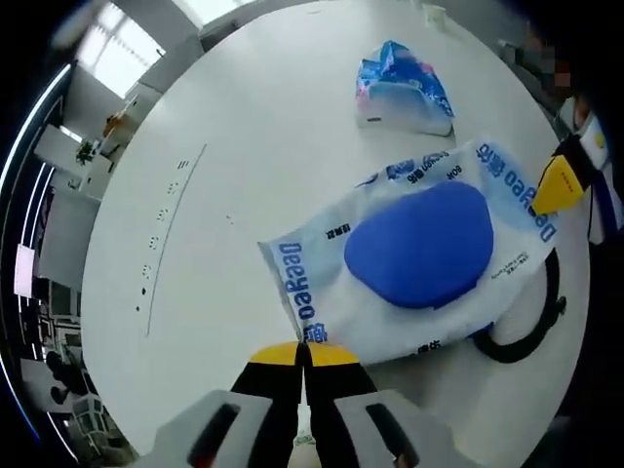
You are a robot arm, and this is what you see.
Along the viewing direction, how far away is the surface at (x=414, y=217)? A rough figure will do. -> About 12 cm.
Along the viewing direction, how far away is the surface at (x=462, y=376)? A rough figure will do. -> About 10 cm.
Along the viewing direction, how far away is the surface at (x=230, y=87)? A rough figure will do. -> About 29 cm.
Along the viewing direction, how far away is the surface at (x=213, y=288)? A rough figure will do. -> About 18 cm.
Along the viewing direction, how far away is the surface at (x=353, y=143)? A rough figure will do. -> About 18 cm.
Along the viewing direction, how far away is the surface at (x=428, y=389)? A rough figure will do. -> About 11 cm.
